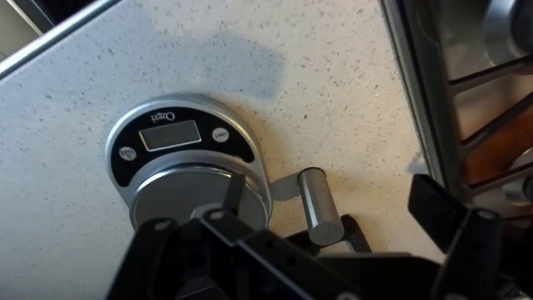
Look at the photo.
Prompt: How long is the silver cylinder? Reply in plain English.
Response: Looks like 3 in.

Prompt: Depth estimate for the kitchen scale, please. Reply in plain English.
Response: 11 in or so.

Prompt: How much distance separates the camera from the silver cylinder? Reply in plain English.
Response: Roughly 12 in.

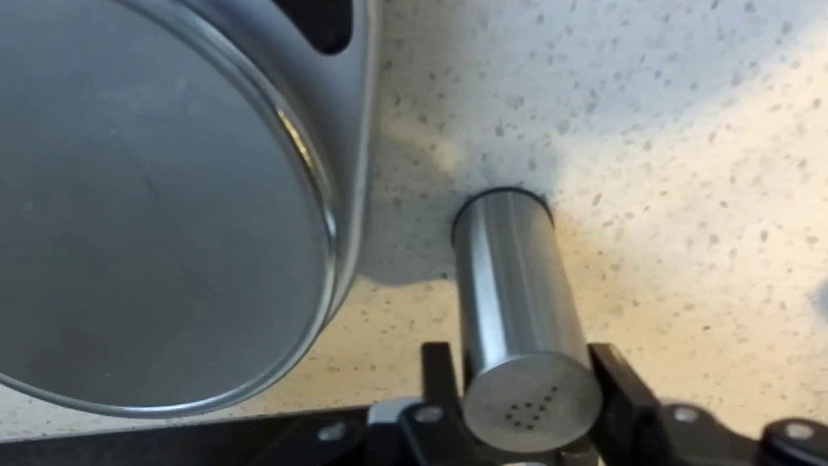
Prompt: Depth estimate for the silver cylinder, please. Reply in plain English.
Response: 6 in or so.

